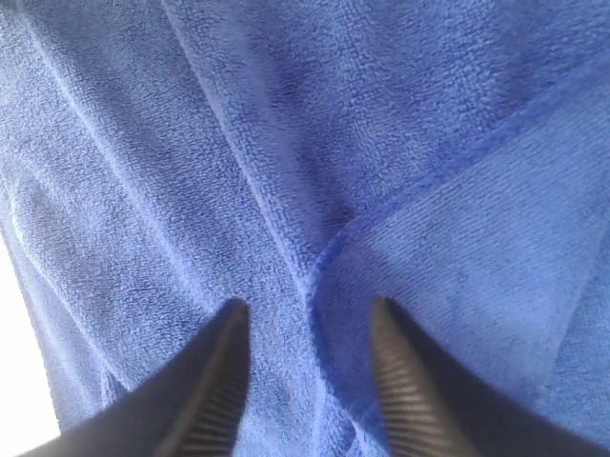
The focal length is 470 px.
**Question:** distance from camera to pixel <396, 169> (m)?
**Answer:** about 0.132 m

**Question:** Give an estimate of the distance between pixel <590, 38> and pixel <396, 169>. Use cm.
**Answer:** about 5.5 cm

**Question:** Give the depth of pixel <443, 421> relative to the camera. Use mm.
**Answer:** about 67 mm

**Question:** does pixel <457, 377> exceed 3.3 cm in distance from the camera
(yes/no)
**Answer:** yes

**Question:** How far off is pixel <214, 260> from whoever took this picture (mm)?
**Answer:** about 158 mm

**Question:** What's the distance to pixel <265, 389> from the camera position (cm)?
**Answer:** about 16.0 cm

